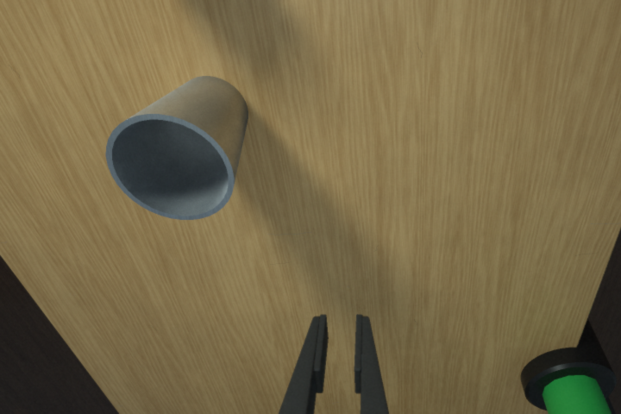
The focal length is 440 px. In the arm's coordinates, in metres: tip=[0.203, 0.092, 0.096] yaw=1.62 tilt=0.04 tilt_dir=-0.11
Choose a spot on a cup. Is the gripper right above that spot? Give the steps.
Cup: at (178, 153)
Going straight down, the gripper lands at: (358, 103)
Gap right in the image ≈ -0.113 m
Gap up in the image ≈ -0.020 m
Image right, in the arm's axes = (cos(yaw), sin(yaw)) = (cos(1.62), sin(1.62)) = (-0.049, 0.999)
Image up, in the arm's axes = (-sin(yaw), cos(yaw)) = (-0.999, -0.049)
Move = gap right × image right + gap up × image up = -0.113 × (-0.049, 0.999) + (-0.020) × (-0.999, -0.049) = (0.026, -0.112) m
Goal = tip + move = (0.203, 0.092) + (0.026, -0.112) = (0.229, -0.020) m
Distance to move = √(0.026² + (-0.112)²) = 0.115 m
Lined up (within 0.02 m)? 0.115 ≥ 0.02, so no
